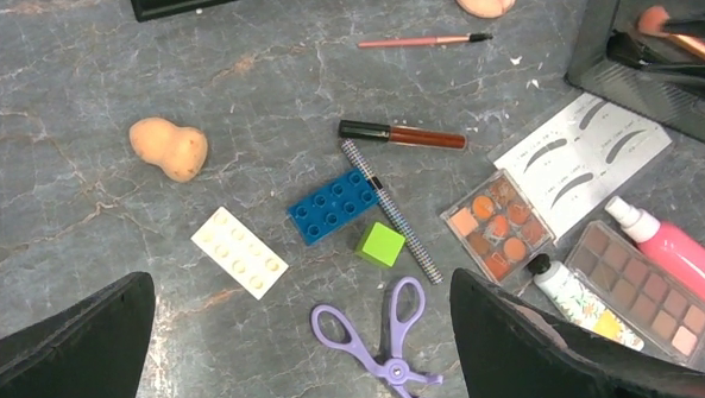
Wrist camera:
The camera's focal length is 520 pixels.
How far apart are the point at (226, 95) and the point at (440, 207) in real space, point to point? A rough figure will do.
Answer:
Roughly 19 centimetres.
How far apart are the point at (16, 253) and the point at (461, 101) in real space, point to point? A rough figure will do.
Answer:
Roughly 36 centimetres.
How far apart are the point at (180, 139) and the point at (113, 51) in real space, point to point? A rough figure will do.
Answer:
Roughly 10 centimetres.
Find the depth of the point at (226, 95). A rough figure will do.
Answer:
Roughly 39 centimetres.
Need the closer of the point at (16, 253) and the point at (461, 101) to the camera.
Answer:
The point at (16, 253).
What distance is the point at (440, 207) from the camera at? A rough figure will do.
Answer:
Roughly 41 centimetres.
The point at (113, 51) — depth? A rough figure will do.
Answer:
Roughly 38 centimetres.
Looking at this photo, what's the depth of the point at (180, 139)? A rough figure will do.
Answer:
Roughly 34 centimetres.
